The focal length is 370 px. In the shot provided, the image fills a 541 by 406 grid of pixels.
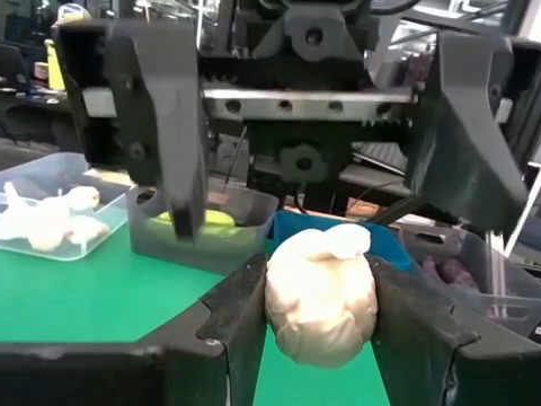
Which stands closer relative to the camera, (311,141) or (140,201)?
(311,141)

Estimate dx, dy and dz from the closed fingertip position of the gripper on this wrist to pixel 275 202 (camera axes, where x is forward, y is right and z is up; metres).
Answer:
(0.472, -0.006, 0.021)

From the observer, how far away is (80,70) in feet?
0.436

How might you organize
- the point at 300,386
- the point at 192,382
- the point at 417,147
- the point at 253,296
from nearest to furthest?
1. the point at 192,382
2. the point at 253,296
3. the point at 417,147
4. the point at 300,386

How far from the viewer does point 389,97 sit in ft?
0.469

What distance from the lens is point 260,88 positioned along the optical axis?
0.486ft

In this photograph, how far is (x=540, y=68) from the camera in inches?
5.17

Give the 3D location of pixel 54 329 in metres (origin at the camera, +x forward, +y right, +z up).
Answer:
(0.360, -0.209, -0.123)

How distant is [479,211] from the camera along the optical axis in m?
0.107

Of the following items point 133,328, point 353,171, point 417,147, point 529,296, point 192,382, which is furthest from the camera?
point 353,171

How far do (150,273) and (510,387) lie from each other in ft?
1.542

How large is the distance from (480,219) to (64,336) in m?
0.380

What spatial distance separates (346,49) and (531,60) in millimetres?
67

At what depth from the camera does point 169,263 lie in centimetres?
50.3

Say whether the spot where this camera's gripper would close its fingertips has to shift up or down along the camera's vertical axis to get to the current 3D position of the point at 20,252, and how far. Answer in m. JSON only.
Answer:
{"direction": "down", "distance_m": 0.041}

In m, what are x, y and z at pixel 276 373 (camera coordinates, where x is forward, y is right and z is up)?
(0.354, 0.006, -0.167)

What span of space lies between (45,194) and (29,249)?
0.491 ft

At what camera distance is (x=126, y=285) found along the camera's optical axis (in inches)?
17.42

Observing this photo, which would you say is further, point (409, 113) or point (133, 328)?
point (133, 328)

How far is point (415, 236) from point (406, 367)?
1.838 feet

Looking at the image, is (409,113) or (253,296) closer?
(253,296)

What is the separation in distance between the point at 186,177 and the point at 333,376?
330 mm

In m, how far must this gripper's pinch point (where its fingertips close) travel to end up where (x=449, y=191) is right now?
0.054

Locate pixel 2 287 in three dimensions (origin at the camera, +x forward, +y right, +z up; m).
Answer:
(0.405, -0.290, -0.091)

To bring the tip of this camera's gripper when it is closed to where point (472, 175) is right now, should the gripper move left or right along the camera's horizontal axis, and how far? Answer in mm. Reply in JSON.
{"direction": "right", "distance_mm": 47}

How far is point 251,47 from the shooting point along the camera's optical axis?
0.497ft

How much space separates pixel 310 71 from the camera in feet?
0.476
